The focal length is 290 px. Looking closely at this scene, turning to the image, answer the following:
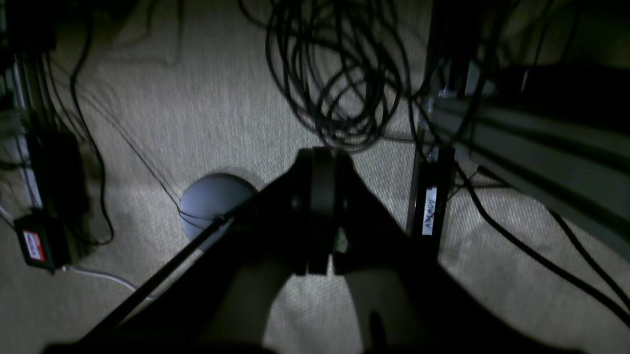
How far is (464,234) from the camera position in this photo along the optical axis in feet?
1.90

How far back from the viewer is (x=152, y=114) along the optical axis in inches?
24.51

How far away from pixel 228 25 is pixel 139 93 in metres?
0.24

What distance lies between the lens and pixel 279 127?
1.834ft

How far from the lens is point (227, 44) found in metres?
0.55

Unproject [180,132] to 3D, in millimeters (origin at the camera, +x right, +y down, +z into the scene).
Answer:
(-276, -91, 615)

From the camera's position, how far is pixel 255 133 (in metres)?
0.57

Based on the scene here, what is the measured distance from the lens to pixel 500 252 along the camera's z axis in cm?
56.9

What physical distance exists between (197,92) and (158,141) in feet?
0.48

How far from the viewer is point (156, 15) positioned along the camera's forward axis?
0.57 meters

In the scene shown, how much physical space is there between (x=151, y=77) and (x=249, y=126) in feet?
0.75

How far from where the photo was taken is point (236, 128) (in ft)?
1.91

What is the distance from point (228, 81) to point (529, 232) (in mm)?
641

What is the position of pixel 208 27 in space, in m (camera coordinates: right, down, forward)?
(-0.193, -0.273, 0.548)

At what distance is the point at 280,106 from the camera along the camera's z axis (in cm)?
54.9

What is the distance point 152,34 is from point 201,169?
0.895 feet

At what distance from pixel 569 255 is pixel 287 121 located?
59.3 centimetres

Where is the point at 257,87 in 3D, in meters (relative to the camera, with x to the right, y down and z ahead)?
(-0.106, -0.164, 0.551)
